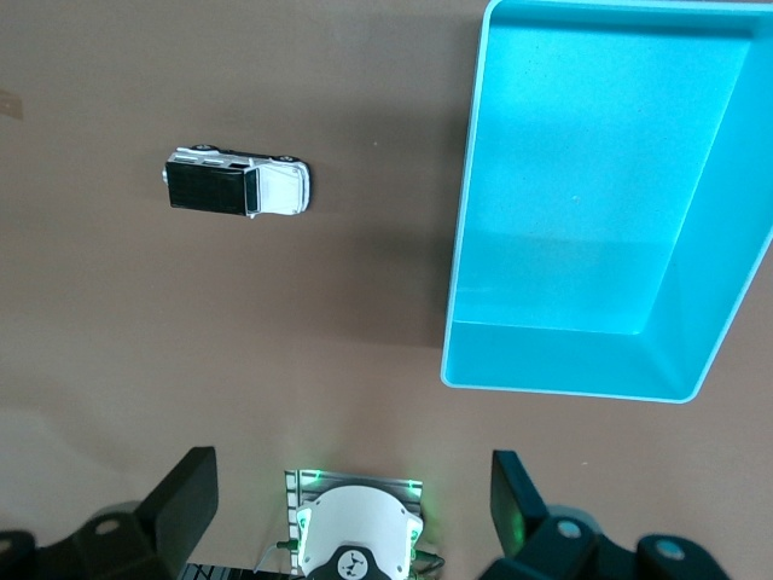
Is a right pan the correct fix for the jeep being off-centre?
A: yes B: no
-> B
In the camera image, which side of the jeep, right or left, is the one nearer the gripper?
A: right B: left
-> A
